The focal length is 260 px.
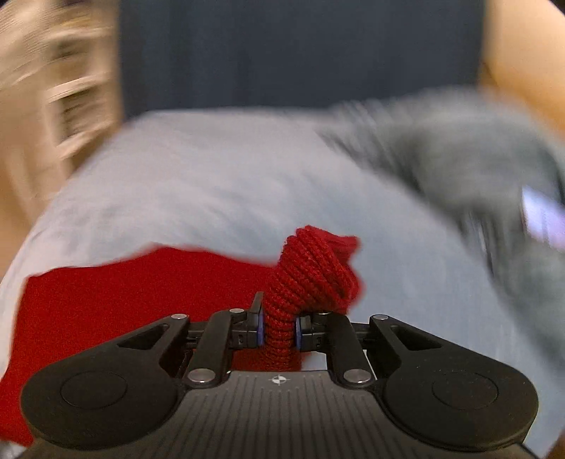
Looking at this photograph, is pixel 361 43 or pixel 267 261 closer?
pixel 267 261

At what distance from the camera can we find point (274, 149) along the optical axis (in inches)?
30.04

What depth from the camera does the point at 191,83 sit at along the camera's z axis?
1.027 m

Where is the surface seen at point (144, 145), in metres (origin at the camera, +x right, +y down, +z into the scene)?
(-0.448, -0.305, 0.758)

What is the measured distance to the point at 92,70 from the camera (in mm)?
823

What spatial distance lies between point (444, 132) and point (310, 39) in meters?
0.836

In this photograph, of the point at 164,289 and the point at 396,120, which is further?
the point at 396,120

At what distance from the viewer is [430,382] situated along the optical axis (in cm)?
4.9

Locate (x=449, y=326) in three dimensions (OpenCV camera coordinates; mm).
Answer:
(256, 134, 322)

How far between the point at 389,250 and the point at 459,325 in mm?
188

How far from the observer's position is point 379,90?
1128 millimetres

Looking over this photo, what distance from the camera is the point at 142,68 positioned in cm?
91.5

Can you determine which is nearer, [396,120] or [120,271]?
[120,271]

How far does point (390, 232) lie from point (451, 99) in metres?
0.399

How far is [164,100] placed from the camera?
1.049 m

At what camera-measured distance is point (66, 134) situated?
2.340ft

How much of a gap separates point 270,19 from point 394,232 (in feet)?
3.533

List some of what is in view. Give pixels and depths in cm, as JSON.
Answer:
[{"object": "red knitted garment", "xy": [116, 300], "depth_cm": 27.9}, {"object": "pale blue fleece blanket", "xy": [219, 183], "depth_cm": 58.1}, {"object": "grey garment", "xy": [458, 154], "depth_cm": 49.2}]
